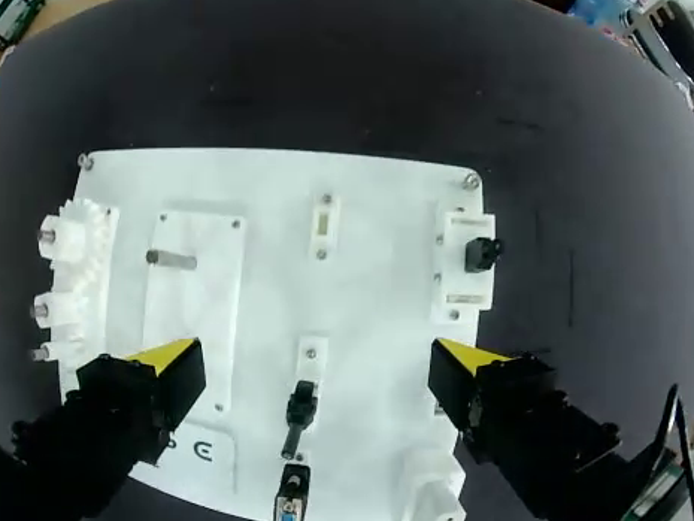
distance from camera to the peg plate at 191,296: 16.6 cm
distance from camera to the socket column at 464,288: 15.4 cm
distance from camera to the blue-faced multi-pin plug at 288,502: 12.2 cm
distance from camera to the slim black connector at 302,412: 12.8 cm
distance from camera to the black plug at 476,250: 13.6 cm
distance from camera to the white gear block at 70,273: 15.1 cm
